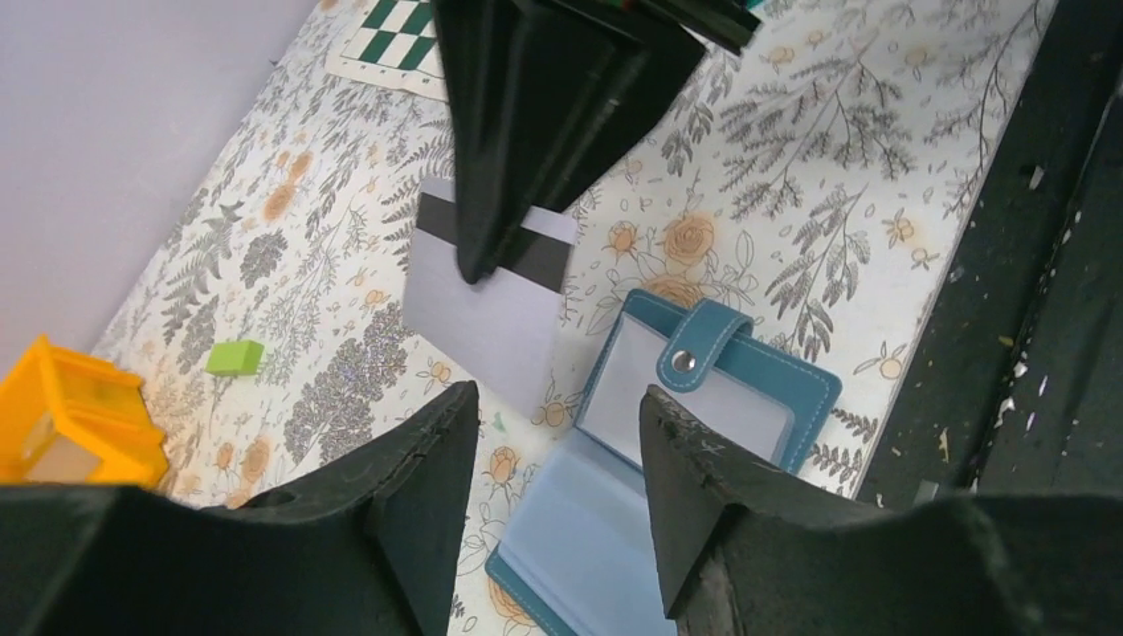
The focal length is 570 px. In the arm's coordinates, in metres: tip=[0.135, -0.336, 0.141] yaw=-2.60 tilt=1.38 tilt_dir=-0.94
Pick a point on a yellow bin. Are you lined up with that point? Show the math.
Yellow bin: pixel (80, 436)
Going straight down, the gripper lands at: (555, 395)
Offset right in the image ≈ -0.416 m
Offset up in the image ≈ 0.063 m, after correcting for the viewing angle (in raw pixels, the point is below the landing spot)
Image right, in the arm's axes = (cos(yaw), sin(yaw)) = (cos(-2.60), sin(-2.60)) = (-0.857, -0.516)
Image up, in the arm's axes = (-sin(yaw), cos(yaw)) = (0.516, -0.857)
Move = offset right × image right + offset up × image up = -0.416 × (-0.857, -0.516) + 0.063 × (0.516, -0.857) = (0.389, 0.161) m
Goal = tip + move = (0.135, -0.336) + (0.389, 0.161) = (0.524, -0.175) m
Distance to move = √(0.389² + 0.161²) = 0.421 m
Lined up (within 0.02 m)? 0.421 ≥ 0.02, so no
